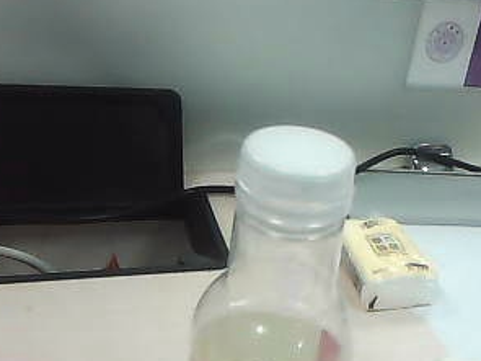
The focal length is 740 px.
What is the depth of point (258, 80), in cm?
62.7
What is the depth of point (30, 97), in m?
0.55
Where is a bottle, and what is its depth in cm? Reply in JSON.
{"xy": [269, 329], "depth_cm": 26.2}
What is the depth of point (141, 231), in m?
0.56
